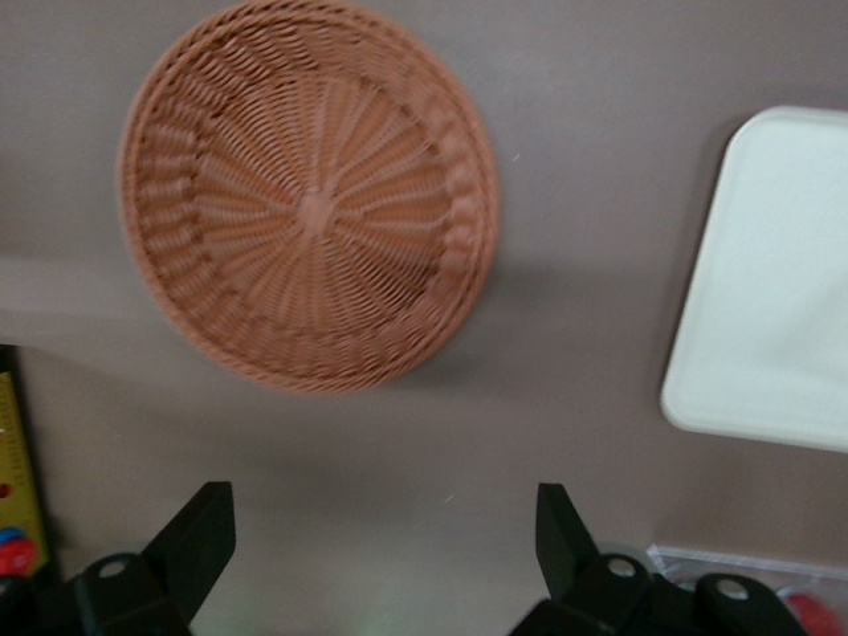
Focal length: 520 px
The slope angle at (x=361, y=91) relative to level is 6 degrees.
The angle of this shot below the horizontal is 72 degrees.
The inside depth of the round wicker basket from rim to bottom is 5 cm.
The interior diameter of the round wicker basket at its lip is 27 cm.
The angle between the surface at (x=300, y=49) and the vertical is 31 degrees.
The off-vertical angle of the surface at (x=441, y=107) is 33 degrees.
